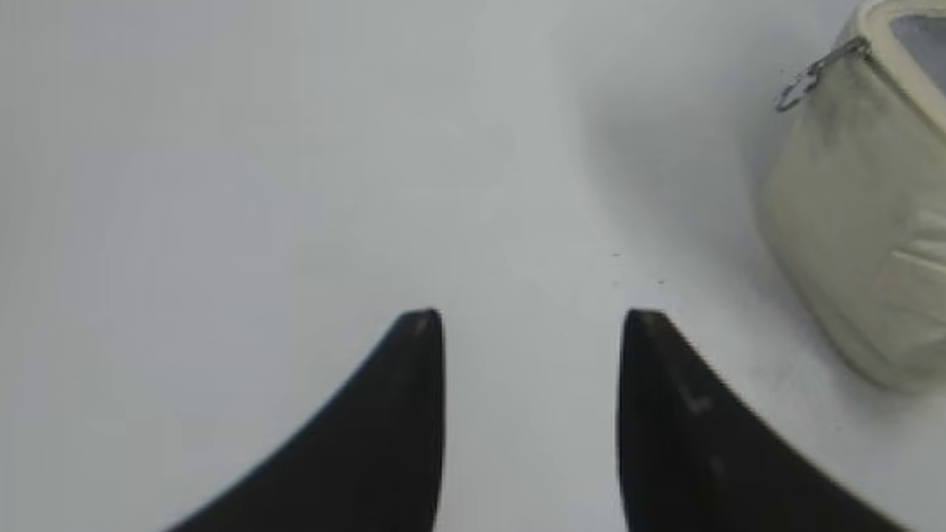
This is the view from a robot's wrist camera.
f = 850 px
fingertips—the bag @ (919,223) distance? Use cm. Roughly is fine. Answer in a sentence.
The gap between the jaw tips and the bag @ (919,223) is about 31cm.
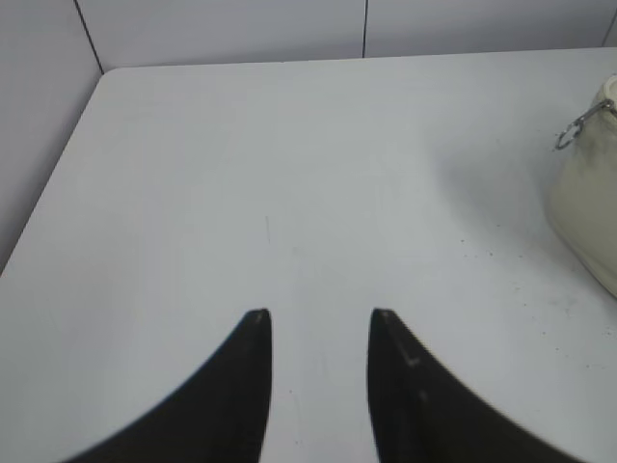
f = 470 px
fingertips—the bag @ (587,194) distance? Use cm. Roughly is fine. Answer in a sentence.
The gap between the jaw tips and the bag @ (587,194) is about 37cm.
